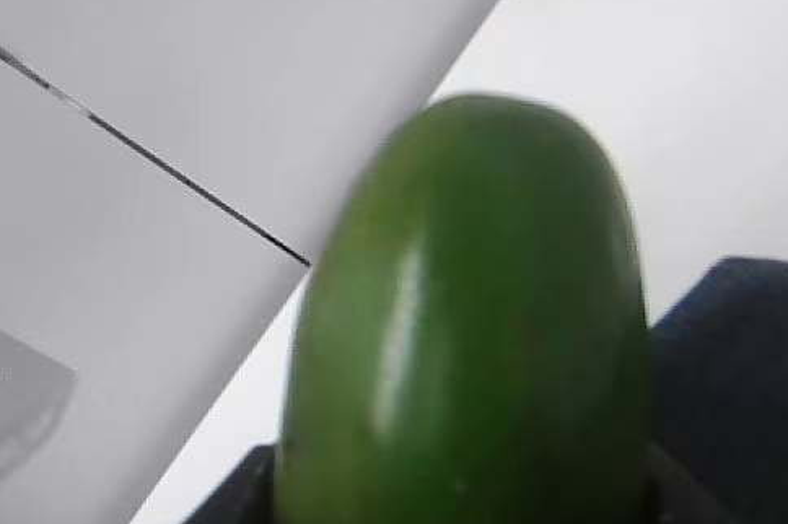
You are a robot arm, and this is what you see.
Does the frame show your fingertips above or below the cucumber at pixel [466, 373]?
Below.
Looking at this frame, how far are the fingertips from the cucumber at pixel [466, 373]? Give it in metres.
Roughly 0.042 metres.
